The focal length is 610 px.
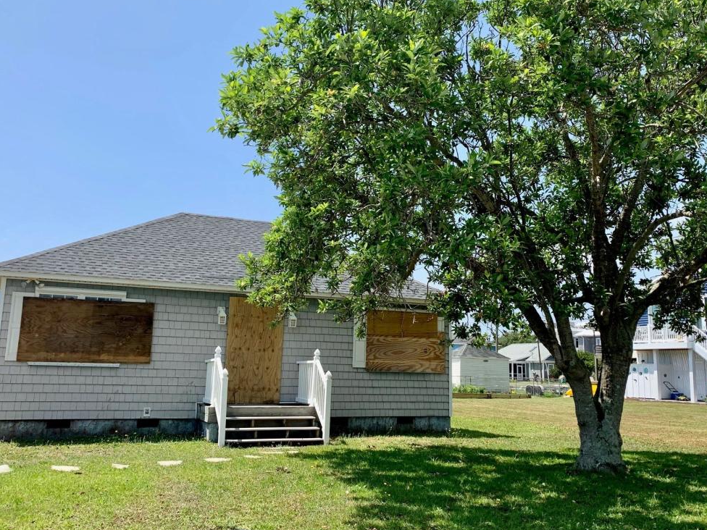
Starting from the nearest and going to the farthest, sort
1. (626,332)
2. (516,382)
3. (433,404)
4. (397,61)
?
(397,61) < (626,332) < (433,404) < (516,382)

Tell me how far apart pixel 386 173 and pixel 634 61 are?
12.6ft

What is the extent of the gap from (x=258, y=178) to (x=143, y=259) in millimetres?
4999

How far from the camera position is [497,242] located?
23.8ft

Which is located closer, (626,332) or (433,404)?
(626,332)

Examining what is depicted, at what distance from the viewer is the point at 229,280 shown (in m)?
13.6

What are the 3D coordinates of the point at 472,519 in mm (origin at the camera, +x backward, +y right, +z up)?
(-6390, 1245, -2652)

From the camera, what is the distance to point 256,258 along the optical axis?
11230mm

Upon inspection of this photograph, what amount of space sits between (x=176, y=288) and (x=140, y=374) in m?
1.92

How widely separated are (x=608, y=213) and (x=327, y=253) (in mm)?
4738

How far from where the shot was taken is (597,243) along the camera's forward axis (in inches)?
360

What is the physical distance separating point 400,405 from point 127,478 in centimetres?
767

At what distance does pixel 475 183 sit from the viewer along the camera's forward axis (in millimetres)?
7217

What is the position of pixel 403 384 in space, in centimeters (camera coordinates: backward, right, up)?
(-1471, 122, -286)

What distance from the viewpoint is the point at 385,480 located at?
8.45m

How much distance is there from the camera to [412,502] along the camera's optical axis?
716 cm

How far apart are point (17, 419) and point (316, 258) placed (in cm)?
703

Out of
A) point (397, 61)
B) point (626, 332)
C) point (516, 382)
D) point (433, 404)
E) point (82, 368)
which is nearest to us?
point (397, 61)

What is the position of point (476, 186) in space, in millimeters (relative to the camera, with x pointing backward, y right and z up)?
(-7902, 1606, 1028)

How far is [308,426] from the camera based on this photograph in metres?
12.6

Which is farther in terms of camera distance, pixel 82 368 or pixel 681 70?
pixel 82 368

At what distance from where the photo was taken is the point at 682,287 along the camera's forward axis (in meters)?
9.05

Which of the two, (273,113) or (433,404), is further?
(433,404)
